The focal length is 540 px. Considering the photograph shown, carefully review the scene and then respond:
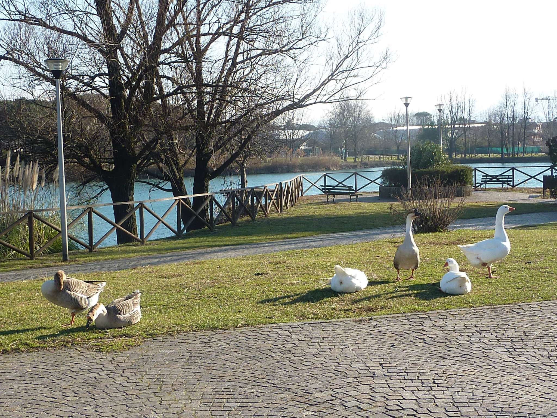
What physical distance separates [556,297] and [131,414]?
512 centimetres

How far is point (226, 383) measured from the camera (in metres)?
4.41

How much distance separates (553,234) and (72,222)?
36.9 ft

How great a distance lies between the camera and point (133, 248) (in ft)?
45.6

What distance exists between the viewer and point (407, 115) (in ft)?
81.7

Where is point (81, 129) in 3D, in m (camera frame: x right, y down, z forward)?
(-5.74, -2.30, 15.72)

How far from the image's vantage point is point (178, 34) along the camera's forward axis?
15625 mm

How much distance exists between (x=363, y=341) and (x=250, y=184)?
107 ft

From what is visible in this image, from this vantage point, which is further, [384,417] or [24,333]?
[24,333]

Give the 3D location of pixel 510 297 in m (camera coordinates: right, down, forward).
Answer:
(2.83, 1.08, 6.58)

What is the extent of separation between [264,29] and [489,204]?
1159 centimetres

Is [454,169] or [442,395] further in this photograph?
[454,169]

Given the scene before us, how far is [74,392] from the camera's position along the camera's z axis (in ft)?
14.1

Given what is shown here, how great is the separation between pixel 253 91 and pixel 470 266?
9.33m

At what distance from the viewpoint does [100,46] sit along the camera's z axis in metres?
14.3

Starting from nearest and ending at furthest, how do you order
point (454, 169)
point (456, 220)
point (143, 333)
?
point (143, 333), point (456, 220), point (454, 169)

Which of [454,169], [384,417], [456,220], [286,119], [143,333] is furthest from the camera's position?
[454,169]

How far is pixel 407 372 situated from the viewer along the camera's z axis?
177 inches

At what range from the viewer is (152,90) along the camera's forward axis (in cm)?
1571

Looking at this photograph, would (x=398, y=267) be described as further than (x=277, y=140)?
No

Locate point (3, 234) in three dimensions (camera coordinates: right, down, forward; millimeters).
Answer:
(-6375, 602, 12516)

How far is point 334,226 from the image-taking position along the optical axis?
55.3 feet

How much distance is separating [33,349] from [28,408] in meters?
1.48
